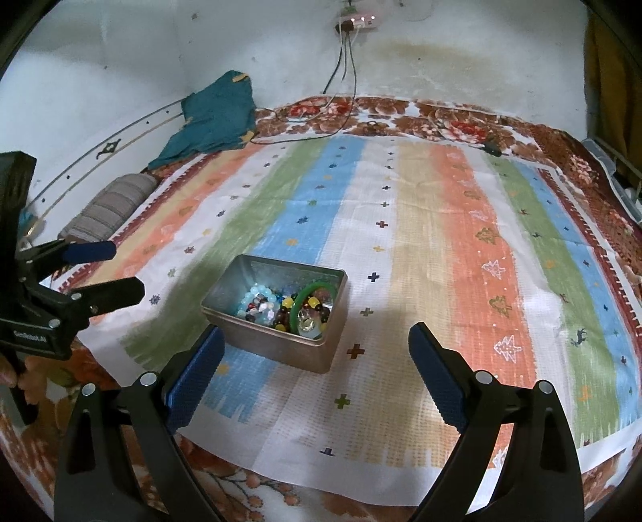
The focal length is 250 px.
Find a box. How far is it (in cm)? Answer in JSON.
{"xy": [281, 347], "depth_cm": 22.1}
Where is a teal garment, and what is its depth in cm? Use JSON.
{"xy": [219, 113], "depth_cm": 86.0}
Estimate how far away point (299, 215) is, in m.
0.45
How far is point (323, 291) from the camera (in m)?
0.29
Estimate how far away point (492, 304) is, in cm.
26.7
